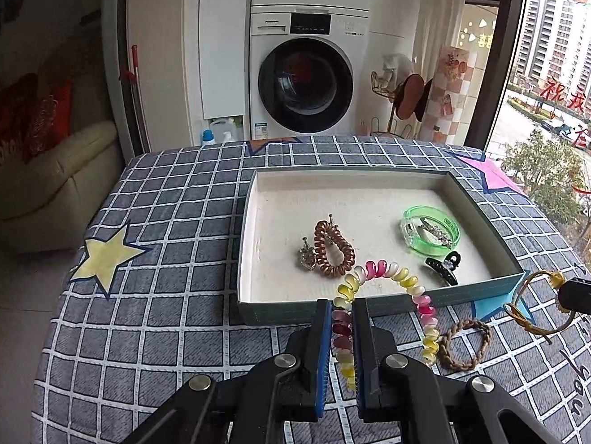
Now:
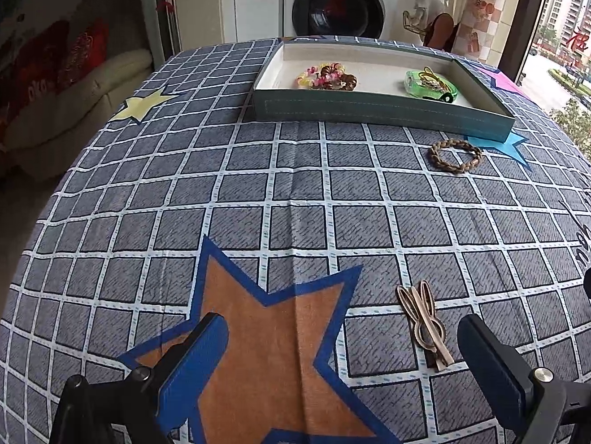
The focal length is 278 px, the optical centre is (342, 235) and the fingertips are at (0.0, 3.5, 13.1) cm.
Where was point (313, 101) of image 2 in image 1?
[309, 310]
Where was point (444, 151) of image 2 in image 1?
[455, 340]
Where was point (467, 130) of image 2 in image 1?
[475, 297]
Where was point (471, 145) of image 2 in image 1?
[481, 322]
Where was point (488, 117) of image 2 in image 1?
[498, 282]
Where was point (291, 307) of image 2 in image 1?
out of view
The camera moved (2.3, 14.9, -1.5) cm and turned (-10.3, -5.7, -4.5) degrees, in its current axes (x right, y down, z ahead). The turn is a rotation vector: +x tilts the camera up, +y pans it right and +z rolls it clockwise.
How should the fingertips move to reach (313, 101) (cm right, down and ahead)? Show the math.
Match in image 1: (309, 310)
Lens distortion: too large to triangulate
Estimated depth ≈ 24.5 cm
Right of the camera ≈ -2.8 cm
Down from the camera ≈ -13.0 cm
From the fingertips = (right, down, depth) − fingertips = (-2.8, -13.0, 24.5) − (0.0, 3.5, 13.1) = (-2.8, -16.5, 11.4) cm
If I closed now, would that point be between the fingertips? no
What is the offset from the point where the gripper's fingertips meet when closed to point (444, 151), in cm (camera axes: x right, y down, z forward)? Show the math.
Match in image 1: (455, 340)
Lens distortion: too large to triangulate
Estimated depth ≈ 25.5 cm
Right of the camera ≈ 10.2 cm
Down from the camera ≈ -8.4 cm
From the fingertips = (right, down, depth) − fingertips = (10.2, -8.4, 25.5) − (0.0, 3.5, 13.1) = (10.2, -11.9, 12.4) cm
If I closed now, would that point be between the fingertips? no
